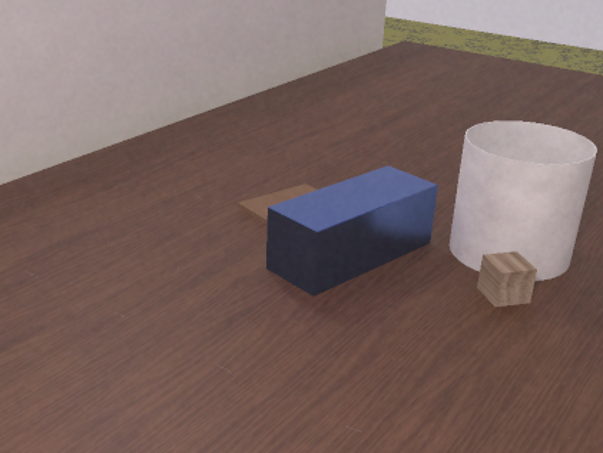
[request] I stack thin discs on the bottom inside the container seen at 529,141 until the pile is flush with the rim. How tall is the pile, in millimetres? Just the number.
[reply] 125
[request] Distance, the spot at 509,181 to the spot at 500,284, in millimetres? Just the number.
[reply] 102
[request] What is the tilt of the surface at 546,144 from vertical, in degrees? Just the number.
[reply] 0
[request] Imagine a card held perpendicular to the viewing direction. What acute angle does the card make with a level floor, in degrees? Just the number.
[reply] 64
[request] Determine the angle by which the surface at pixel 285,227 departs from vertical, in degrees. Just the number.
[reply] 0
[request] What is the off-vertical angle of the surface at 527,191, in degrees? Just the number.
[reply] 0
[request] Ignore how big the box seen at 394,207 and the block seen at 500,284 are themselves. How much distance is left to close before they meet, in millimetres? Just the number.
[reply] 91
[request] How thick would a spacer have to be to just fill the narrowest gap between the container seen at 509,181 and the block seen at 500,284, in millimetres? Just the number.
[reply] 8
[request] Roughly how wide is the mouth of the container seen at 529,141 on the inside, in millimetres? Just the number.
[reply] 128
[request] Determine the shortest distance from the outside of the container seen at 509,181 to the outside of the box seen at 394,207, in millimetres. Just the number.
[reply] 21
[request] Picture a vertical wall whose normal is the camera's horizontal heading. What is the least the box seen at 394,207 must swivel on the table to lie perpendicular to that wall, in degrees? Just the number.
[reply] 45
